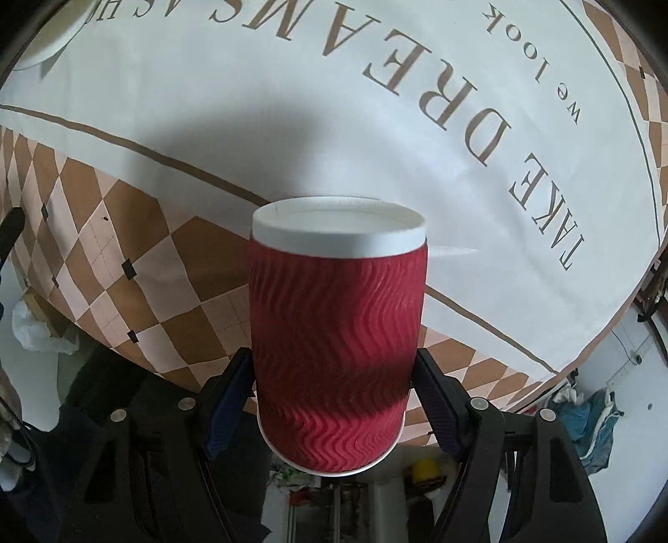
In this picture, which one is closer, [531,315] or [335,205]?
[335,205]

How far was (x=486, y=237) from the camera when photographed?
0.123 m

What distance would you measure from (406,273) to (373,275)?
1.3cm

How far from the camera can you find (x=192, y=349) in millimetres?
186

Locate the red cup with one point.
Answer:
(338, 334)

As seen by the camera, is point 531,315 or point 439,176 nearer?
point 439,176

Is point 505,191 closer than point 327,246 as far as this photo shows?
No

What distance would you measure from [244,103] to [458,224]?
0.389 feet

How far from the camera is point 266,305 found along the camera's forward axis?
0.260 ft

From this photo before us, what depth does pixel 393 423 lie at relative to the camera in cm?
9.8

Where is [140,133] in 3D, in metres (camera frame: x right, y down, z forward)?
(-0.100, -0.078, 0.089)

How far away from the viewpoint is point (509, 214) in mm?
114

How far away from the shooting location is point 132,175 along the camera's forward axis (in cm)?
10.2

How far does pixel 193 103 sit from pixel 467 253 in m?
0.161

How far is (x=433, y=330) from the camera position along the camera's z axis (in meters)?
0.166

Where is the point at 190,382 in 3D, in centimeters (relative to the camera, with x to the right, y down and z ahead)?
(-14.6, 10.3, 22.1)

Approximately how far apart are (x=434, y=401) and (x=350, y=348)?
38 mm

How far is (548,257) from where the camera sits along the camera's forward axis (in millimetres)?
127
